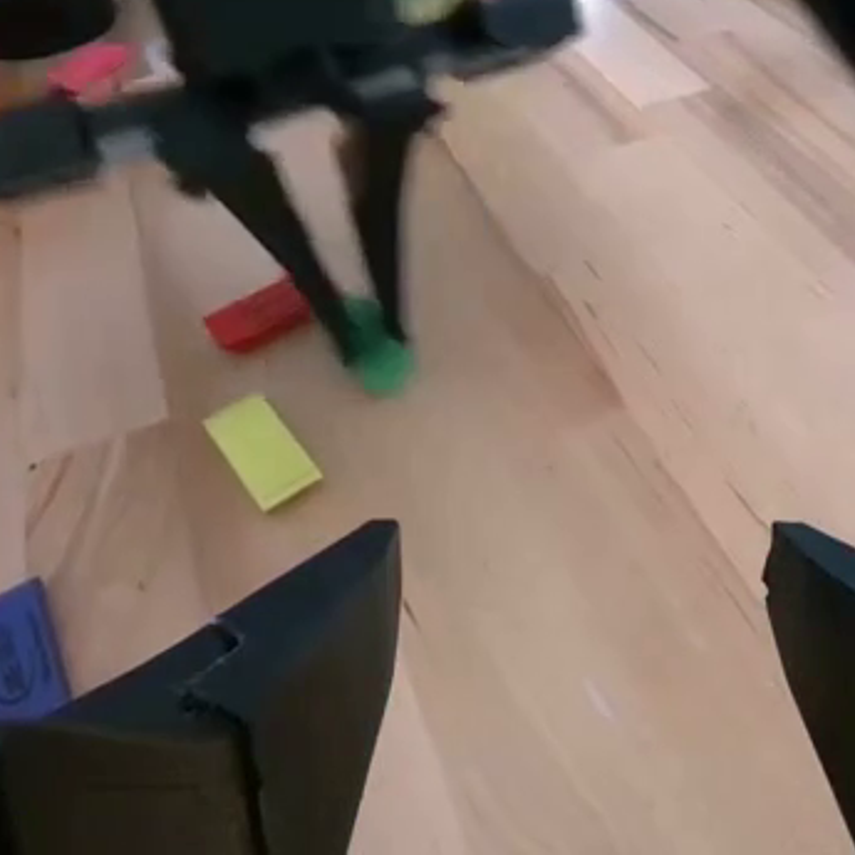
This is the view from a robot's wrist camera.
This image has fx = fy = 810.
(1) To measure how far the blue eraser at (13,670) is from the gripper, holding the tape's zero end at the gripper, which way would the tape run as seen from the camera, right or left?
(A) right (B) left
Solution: (B) left
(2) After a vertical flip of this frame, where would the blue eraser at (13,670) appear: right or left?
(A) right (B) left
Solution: (B) left
